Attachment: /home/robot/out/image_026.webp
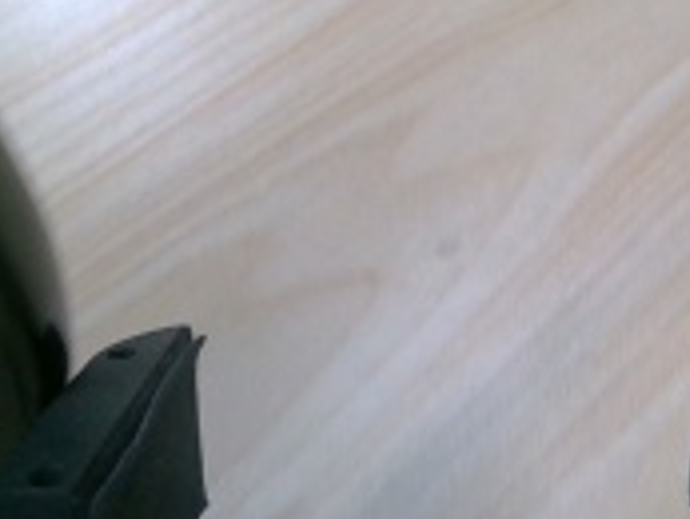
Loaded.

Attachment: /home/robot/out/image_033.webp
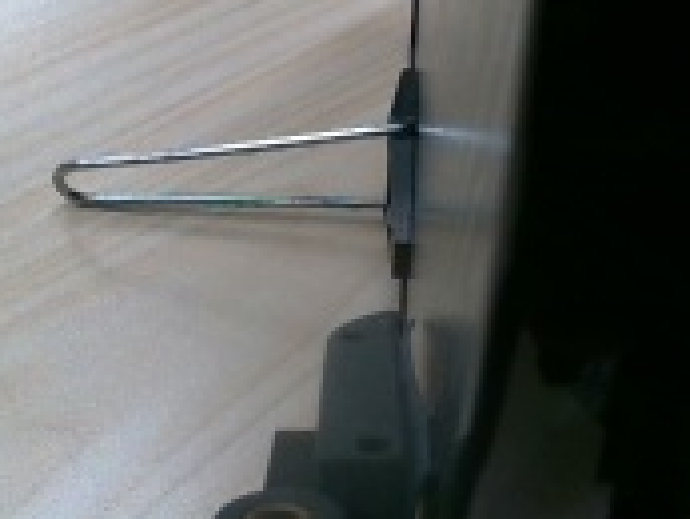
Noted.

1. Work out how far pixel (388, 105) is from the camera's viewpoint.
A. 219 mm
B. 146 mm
A
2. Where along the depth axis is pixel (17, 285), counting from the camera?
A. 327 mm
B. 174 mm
B
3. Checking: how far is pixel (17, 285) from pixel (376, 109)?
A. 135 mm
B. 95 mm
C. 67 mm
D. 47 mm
B
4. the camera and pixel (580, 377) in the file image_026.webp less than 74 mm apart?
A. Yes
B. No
B
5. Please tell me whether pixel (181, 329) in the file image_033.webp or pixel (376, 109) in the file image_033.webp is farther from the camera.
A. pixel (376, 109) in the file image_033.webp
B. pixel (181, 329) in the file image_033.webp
A
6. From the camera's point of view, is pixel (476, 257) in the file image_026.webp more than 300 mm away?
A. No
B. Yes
A
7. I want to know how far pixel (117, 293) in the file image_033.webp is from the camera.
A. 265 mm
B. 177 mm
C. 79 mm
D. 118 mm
B
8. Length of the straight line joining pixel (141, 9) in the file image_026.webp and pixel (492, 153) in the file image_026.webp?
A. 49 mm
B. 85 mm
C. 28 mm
B
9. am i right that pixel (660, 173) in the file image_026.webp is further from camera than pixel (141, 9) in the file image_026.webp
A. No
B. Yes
A
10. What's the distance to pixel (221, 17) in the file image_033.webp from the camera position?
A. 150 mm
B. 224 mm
B
